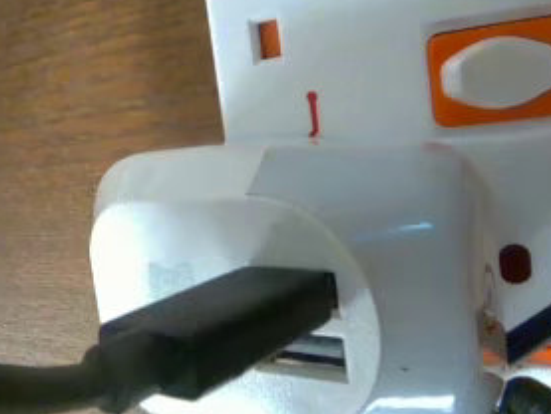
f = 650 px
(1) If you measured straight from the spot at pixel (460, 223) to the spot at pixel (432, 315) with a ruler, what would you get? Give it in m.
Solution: About 0.013 m, straight-line.
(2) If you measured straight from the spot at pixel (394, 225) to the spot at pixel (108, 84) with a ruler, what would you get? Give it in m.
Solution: About 0.114 m, straight-line.
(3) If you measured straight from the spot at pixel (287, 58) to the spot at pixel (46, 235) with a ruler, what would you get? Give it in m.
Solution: About 0.114 m, straight-line.
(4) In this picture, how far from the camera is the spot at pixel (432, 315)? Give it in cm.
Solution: 8.7 cm, roughly.
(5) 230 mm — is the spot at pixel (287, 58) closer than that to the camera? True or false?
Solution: True
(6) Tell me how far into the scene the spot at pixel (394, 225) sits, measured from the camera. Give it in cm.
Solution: The spot at pixel (394, 225) sits about 8.8 cm away.
